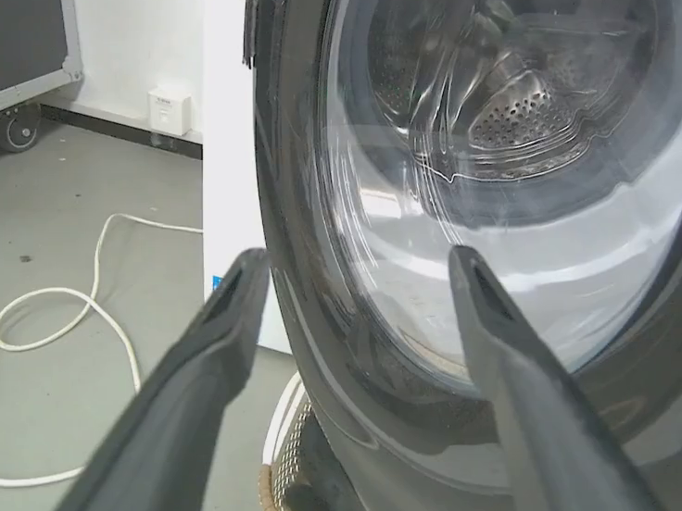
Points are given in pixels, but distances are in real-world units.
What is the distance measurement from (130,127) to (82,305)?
0.626 meters

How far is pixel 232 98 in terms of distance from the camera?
0.467m

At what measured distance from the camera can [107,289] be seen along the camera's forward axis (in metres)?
0.775

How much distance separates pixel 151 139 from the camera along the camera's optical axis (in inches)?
47.03

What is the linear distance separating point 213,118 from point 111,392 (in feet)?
1.291

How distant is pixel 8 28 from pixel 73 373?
0.730 meters

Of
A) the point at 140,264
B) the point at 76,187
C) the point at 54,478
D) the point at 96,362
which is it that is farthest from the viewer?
the point at 76,187

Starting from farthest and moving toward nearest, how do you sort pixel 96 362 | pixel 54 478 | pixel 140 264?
pixel 140 264 > pixel 96 362 > pixel 54 478

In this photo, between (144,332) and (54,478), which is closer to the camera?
(54,478)

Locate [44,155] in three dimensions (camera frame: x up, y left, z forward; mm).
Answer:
(235, 700, 1092)

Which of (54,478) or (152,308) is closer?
(54,478)

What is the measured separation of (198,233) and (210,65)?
0.518 meters

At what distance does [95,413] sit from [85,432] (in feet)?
0.087

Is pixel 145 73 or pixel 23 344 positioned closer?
pixel 23 344

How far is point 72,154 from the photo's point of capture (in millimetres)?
1118

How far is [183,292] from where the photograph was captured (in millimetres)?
792

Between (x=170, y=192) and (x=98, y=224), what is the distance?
177 millimetres

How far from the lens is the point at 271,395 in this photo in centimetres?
65.1

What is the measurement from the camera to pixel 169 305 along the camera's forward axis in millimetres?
760

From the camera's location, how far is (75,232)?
88.4cm

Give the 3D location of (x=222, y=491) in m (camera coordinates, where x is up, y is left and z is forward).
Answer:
(-0.274, 0.136, 0.545)

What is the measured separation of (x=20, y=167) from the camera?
1047 mm

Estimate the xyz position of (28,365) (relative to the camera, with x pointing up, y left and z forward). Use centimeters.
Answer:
(-15.0, 42.6, 64.3)
